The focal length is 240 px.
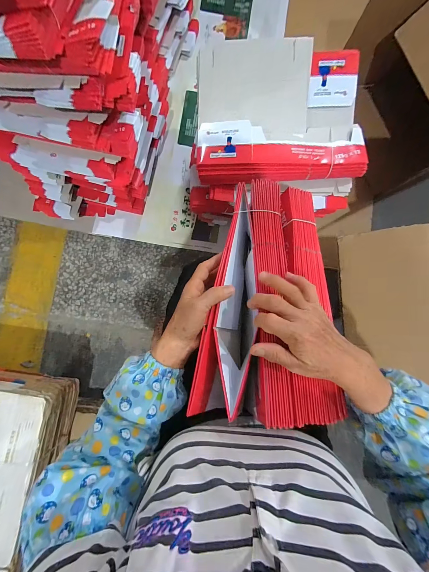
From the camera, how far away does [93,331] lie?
0.757m

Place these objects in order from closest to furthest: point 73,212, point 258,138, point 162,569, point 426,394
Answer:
1. point 162,569
2. point 426,394
3. point 258,138
4. point 73,212

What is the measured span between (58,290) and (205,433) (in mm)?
689

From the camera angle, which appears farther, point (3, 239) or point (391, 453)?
point (3, 239)

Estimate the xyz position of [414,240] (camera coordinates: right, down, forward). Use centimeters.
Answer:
(43.3, -9.9, 51.5)

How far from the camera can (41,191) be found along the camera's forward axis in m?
0.664

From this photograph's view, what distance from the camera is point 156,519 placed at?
8.19 inches

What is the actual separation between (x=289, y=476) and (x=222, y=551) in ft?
0.308

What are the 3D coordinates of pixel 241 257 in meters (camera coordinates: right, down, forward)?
(0.045, -0.047, 0.396)

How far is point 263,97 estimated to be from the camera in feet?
1.768

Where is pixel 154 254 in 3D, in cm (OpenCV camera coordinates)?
(-20.0, -10.5, 79.1)

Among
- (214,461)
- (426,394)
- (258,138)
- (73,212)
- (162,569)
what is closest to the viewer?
(162,569)

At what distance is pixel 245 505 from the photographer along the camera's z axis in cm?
21.4

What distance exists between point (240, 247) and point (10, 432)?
0.624 meters

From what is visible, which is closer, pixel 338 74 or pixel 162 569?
pixel 162 569

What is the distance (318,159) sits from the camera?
1.590 feet

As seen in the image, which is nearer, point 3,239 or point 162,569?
point 162,569

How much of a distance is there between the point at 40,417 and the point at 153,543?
1.559 feet

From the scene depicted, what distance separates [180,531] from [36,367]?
76.6 cm

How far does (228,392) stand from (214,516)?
0.378 ft

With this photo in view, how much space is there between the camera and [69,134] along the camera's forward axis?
18.35 inches

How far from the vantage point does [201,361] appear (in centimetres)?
31.6

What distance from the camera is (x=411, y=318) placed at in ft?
1.702
